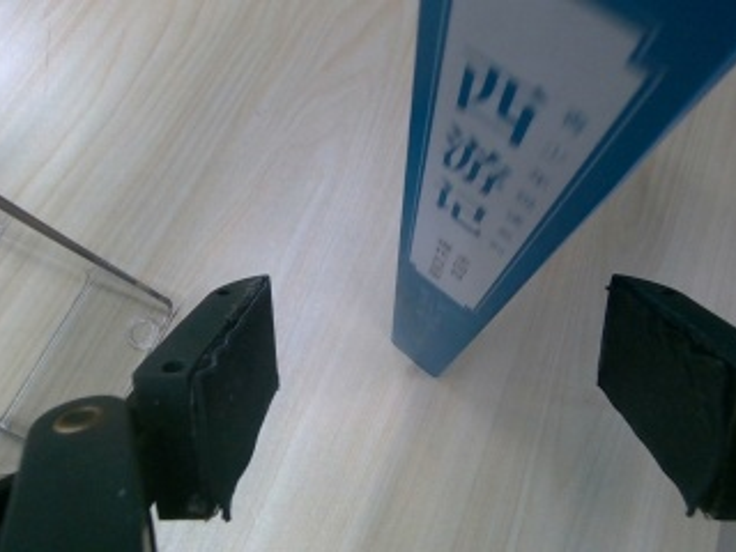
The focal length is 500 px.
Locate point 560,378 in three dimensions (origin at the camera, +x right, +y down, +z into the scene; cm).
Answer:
(9.1, 4.8, 23.1)

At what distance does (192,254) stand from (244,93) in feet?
0.318

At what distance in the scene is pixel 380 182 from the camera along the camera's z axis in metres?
0.262

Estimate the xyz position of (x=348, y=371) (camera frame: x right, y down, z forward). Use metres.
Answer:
(-0.009, 0.044, 0.233)

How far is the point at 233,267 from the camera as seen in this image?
0.815 ft

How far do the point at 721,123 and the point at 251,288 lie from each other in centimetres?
30.1

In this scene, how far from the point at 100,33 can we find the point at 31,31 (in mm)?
39

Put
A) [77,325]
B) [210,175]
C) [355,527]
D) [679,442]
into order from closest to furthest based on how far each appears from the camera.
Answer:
[679,442]
[355,527]
[77,325]
[210,175]

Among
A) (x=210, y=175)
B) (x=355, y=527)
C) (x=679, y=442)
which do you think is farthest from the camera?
(x=210, y=175)

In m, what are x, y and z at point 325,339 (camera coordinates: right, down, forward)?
(-0.020, 0.030, 0.237)

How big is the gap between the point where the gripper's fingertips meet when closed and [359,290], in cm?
13.4

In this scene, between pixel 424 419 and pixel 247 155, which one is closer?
pixel 424 419

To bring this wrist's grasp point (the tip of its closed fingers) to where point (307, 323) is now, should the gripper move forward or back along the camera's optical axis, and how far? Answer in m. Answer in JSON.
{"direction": "forward", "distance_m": 0.128}

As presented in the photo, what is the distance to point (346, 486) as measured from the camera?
21.8 cm

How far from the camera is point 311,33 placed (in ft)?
0.958

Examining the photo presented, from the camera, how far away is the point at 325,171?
10.41 inches

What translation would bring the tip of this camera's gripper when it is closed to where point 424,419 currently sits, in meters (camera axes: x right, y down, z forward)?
(0.011, 0.059, 0.114)

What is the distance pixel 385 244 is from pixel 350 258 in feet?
0.062

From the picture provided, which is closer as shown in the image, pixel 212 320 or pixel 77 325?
pixel 212 320

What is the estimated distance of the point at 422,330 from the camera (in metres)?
0.176

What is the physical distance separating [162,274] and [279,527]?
13.0cm

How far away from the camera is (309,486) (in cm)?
21.8

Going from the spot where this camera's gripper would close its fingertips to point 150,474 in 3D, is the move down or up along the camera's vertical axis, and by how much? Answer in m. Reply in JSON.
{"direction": "down", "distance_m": 0.021}

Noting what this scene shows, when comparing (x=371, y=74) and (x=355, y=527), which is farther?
(x=371, y=74)

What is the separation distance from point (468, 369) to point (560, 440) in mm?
52

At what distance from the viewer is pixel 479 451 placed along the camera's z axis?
221 millimetres

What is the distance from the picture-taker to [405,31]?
11.53 inches
